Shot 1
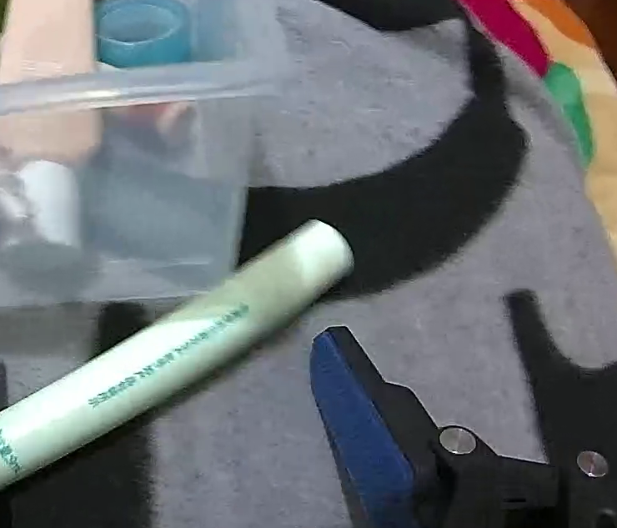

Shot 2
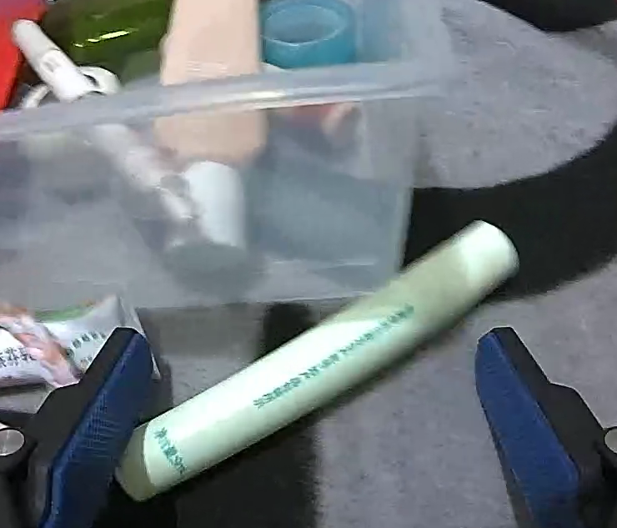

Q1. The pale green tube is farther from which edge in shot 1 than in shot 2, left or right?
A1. right

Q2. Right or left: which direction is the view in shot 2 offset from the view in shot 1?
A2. left

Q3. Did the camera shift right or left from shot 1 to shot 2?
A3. left

